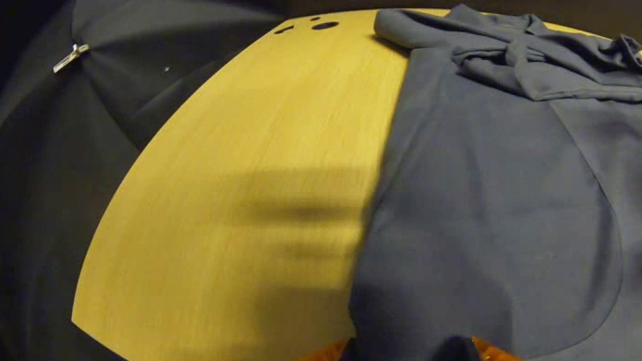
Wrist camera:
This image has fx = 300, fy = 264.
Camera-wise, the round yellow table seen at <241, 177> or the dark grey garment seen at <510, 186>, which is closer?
Checking the round yellow table seen at <241, 177> against the dark grey garment seen at <510, 186>, the one with less depth is the dark grey garment.
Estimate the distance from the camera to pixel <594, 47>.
The distance from the camera to pixel <594, 47> is 25.3 cm.
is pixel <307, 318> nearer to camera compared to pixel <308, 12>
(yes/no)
yes
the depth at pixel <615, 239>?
Pixel <615, 239> has a depth from the camera of 11.1 cm.
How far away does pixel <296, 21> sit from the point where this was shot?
The camera is separated from pixel <296, 21> by 63.5 cm.
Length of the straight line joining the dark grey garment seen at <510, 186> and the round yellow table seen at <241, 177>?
The actual distance between the dark grey garment seen at <510, 186> and the round yellow table seen at <241, 177> is close to 20.5 cm.
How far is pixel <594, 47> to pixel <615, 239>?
From pixel <594, 47> to pixel <615, 239> it is 37.2 cm.
